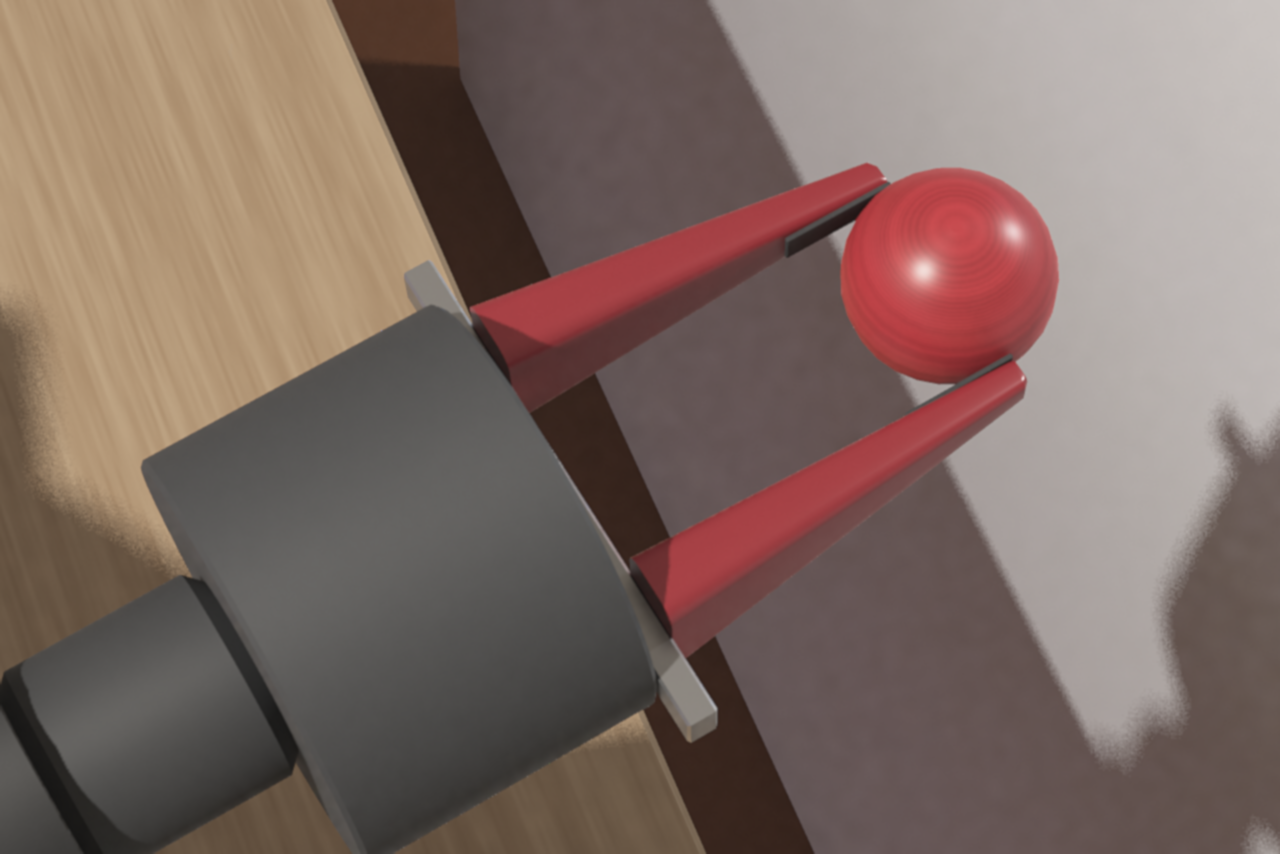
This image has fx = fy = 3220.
camera to the spot at pixel (1162, 682) distance pls
Use centimeters. A rough figure will do. Just the number. Answer: 112
Who's farther from the camera here, the ball at (949, 274) or the spot at pixel (1195, 822)? Answer: spot at pixel (1195, 822)
depth of the spot at pixel (1160, 611)
Use centimeters. A rough figure will do. Just the number. Answer: 110
